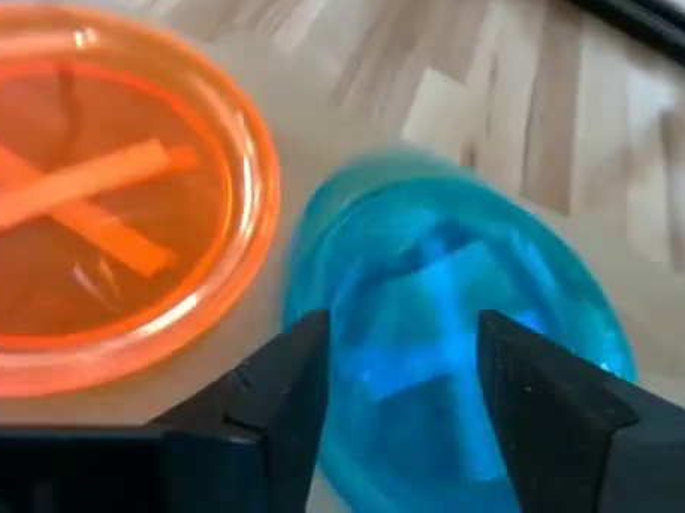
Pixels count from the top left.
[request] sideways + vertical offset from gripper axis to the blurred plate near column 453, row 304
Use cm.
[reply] 2.8cm to the right; 4.2cm down.
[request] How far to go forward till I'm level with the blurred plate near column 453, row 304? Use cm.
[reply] 10.0cm.
